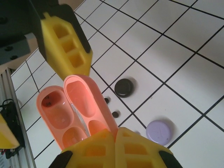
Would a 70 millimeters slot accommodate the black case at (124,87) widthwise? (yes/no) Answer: yes
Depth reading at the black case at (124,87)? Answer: Close to 337 millimeters.
